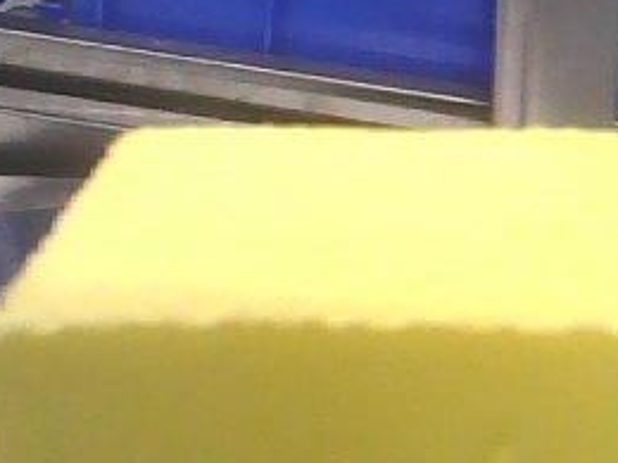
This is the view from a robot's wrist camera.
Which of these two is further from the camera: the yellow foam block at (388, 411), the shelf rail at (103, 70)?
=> The shelf rail.
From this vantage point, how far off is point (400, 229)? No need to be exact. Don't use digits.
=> Three inches.
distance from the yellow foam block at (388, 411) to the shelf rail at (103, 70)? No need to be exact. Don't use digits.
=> Twenty-four inches.
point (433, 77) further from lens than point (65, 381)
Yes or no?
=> Yes.
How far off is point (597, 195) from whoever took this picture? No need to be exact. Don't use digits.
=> Four inches.
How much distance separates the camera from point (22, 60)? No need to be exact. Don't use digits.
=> Twenty-seven inches.
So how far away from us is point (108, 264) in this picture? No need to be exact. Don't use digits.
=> Three inches.
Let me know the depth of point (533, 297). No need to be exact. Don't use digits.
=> Three inches.
